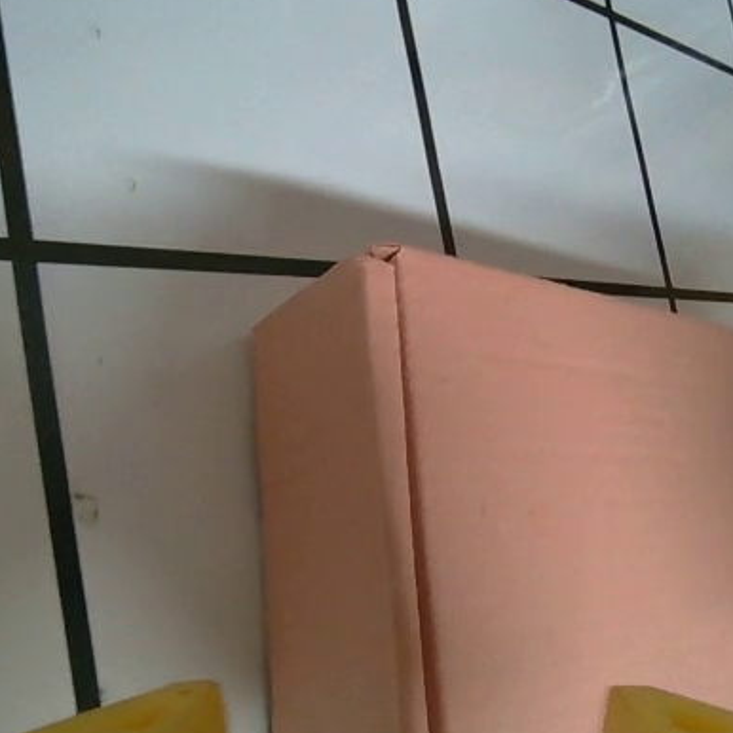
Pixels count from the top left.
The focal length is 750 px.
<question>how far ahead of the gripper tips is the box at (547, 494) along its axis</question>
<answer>1.8 inches</answer>
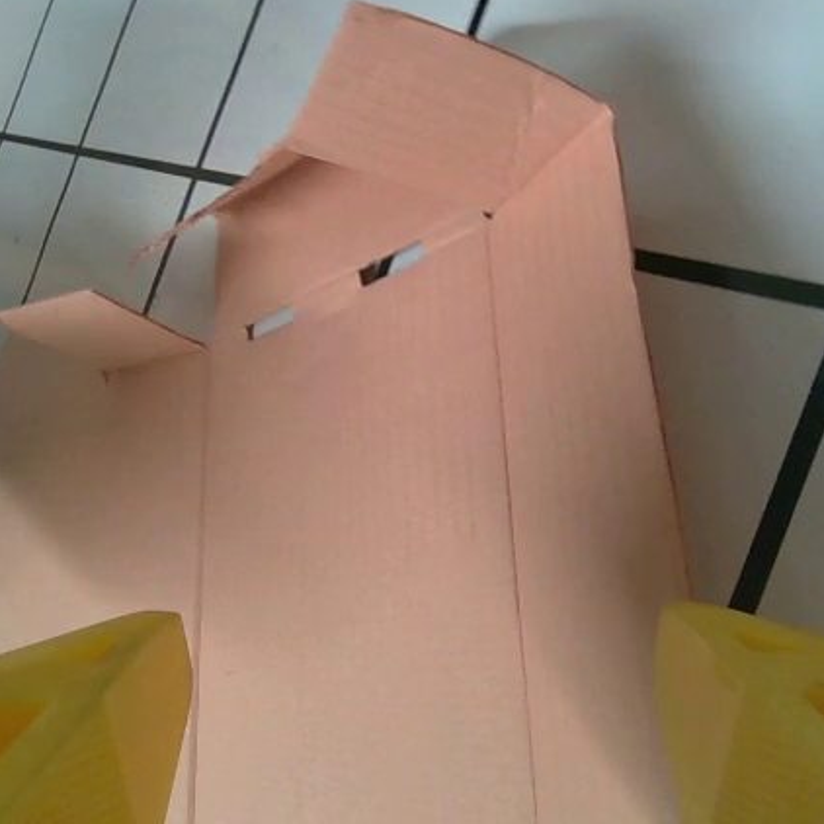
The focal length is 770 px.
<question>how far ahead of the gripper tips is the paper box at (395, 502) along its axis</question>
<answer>2.5 inches</answer>
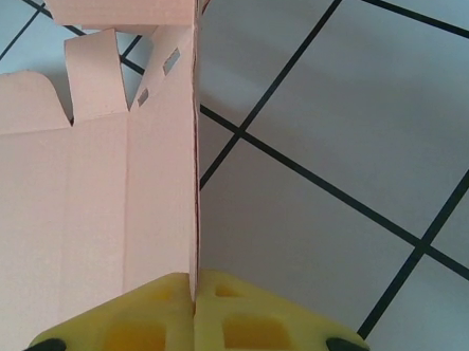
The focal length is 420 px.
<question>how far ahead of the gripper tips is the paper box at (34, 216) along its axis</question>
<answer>4.7 inches</answer>
